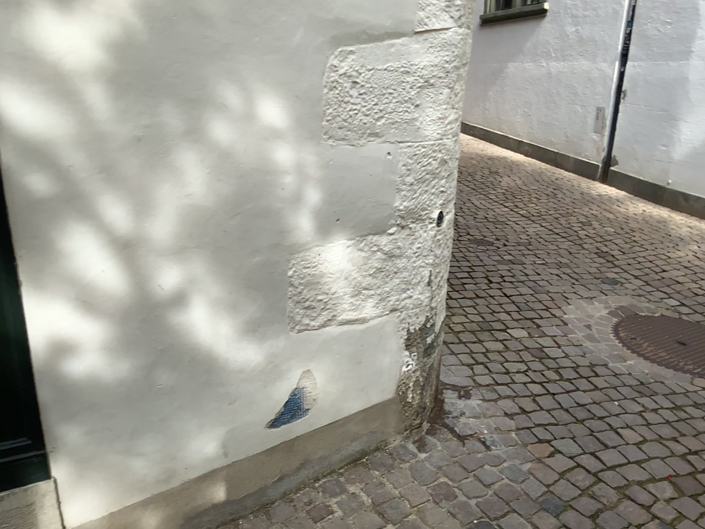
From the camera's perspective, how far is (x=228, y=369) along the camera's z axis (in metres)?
1.74

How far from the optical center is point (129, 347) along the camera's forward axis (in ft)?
5.04

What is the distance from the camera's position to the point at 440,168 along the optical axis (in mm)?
2012

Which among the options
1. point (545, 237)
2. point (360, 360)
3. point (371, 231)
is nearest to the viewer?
point (371, 231)

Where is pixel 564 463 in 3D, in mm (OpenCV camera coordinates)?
(816, 742, 2189)

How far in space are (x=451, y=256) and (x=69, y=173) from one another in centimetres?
313

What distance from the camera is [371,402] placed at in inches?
84.1

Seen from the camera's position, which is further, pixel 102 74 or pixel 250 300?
pixel 250 300

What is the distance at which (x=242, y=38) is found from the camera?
147cm

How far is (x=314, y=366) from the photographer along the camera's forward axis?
1.93 m

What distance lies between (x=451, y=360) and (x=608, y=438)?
2.58 feet

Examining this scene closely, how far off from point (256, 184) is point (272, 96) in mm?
240

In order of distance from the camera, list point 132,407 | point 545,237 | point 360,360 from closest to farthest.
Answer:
point 132,407
point 360,360
point 545,237

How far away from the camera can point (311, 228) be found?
177cm

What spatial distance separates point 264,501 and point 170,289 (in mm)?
831

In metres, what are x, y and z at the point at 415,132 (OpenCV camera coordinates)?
(0.22, -0.43, 1.89)

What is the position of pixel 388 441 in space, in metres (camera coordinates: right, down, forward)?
(0.16, 0.67, 2.24)

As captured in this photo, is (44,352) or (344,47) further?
(344,47)

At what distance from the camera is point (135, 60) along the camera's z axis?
4.42ft

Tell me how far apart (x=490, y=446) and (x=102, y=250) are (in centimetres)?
161

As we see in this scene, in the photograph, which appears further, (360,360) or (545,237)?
(545,237)

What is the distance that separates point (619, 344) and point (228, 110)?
2.57m

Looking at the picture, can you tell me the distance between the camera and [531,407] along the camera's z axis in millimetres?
2527
